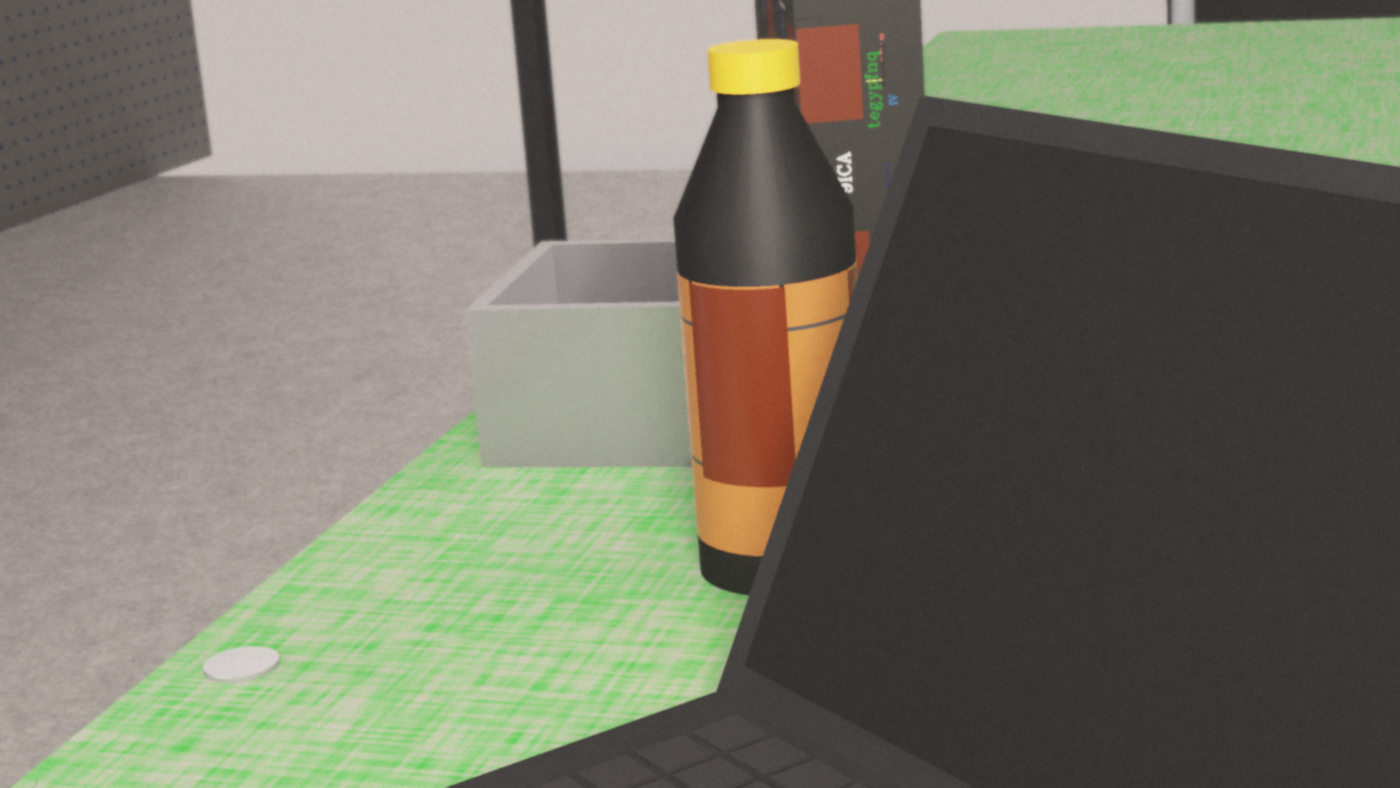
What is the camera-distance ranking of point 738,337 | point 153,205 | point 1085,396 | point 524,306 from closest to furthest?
point 1085,396
point 738,337
point 524,306
point 153,205

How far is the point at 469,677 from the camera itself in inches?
27.89

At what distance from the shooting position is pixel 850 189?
101.0 centimetres

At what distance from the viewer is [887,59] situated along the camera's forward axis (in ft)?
3.263

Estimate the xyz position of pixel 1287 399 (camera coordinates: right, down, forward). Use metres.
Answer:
(0.139, 0.001, 0.523)

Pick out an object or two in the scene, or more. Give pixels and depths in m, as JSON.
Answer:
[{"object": "bottle", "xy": [756, 298], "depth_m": 0.723}]

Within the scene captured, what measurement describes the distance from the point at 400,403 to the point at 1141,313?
334.1cm

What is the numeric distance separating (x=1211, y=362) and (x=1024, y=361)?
0.207 feet

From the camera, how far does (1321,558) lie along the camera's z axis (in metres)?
0.504

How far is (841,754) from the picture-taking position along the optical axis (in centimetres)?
61.0

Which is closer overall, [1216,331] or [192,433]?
[1216,331]

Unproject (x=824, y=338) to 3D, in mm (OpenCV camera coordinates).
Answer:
(41, -18, 732)

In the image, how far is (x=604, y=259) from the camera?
0.988m

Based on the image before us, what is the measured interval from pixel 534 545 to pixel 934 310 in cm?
24.4

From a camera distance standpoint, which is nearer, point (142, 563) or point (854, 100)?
point (854, 100)

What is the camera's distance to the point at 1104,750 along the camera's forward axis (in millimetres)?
539

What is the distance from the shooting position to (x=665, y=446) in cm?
89.1

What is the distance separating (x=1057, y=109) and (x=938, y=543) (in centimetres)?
103.6
